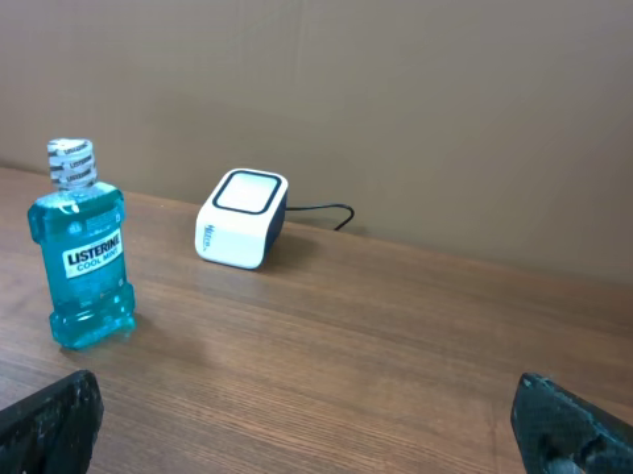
In 3D, how far are the fingertips from the mouthwash bottle at x=75, y=216? Roughly is fine. Reply in plain English.
Around 293 mm to the mouthwash bottle at x=75, y=216.

